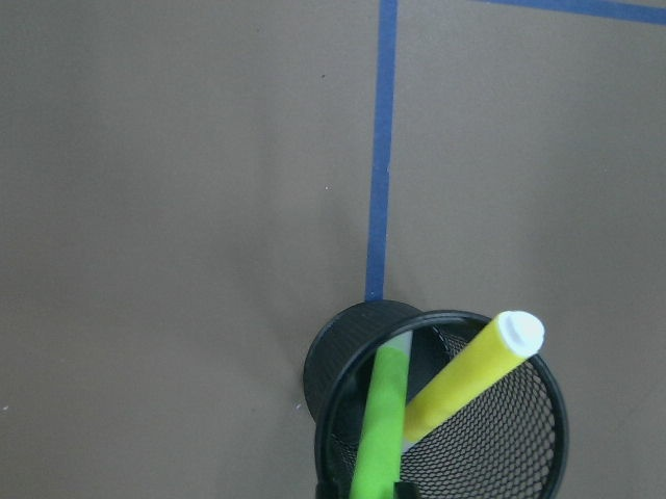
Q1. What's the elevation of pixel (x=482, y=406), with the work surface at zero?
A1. approximately 4.3 centimetres

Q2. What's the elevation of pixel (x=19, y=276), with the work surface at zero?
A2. approximately 0.0 centimetres

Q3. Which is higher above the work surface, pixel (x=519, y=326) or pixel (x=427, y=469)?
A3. pixel (x=519, y=326)

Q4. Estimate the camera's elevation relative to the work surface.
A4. approximately 25.4 centimetres

